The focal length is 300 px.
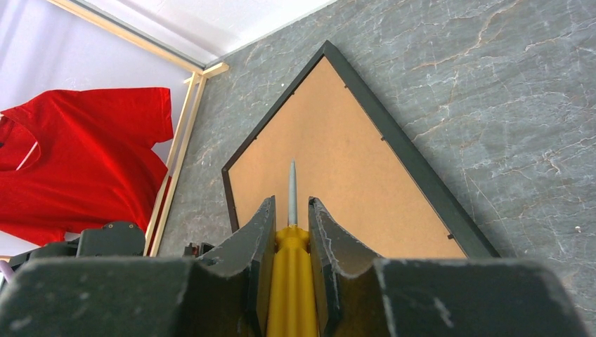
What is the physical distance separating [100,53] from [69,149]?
1.074ft

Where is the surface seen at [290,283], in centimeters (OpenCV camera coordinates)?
(-0.2, 3.6, 9.7)

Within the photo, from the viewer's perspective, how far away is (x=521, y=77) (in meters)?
0.299

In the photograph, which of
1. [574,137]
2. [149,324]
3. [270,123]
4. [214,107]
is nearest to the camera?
[149,324]

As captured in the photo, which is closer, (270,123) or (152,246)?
(270,123)

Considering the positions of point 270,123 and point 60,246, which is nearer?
point 60,246

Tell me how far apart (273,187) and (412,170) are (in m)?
0.247

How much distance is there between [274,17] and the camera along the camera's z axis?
683mm

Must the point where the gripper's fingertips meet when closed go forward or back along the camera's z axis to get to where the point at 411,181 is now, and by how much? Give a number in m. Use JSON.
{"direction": "forward", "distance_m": 0.184}

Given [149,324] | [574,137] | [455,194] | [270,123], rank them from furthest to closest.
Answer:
[270,123]
[455,194]
[574,137]
[149,324]

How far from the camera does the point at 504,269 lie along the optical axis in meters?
0.033

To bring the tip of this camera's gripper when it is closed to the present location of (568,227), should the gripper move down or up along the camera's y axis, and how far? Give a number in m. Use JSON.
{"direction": "down", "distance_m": 0.030}

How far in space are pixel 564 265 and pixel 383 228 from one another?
15.5 centimetres

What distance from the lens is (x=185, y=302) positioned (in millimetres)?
32

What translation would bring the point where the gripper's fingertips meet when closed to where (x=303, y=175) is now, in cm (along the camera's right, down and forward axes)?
(1.2, -0.8, 31.7)

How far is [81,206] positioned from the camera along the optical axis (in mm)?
778

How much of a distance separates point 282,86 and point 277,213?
10.71 inches

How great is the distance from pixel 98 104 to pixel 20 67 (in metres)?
0.274

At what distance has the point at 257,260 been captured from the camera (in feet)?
0.244

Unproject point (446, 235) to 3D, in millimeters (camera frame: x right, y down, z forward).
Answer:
(145, 64, 292)

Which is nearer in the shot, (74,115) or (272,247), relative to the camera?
(272,247)

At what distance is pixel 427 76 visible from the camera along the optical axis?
376 mm

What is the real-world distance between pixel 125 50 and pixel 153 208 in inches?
18.57

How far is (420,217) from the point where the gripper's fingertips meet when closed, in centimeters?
21.4

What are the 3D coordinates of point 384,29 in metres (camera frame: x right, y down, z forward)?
(0.131, -0.211, 0.453)

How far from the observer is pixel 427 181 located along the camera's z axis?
1.041 ft

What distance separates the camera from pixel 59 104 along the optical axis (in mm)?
623
